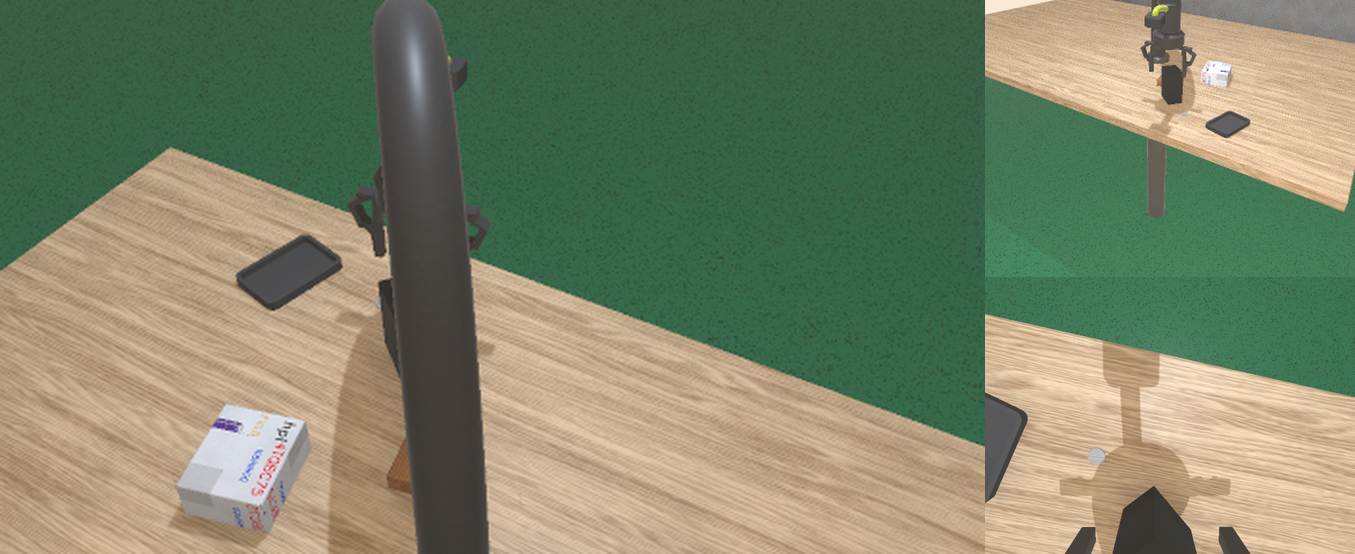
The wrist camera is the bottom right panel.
The vertical component of the tray's offset from the gripper axis, in the wrist image, is 1.8 inches up.
In the plane normal to the approach direction, the tool must move to align with the coin by 2.5 inches left and 1.1 inches up.
Measured sideways from the fingers, the position of the tray is 7.0 inches left.
Lining up the fingers on the box means moving them 0.1 inches left and 0.3 inches down.
For the fingertips to be even with the box, the arm must advance 0.5 inches.
The approach depth from the fingertips to the tray is about 3.8 inches.
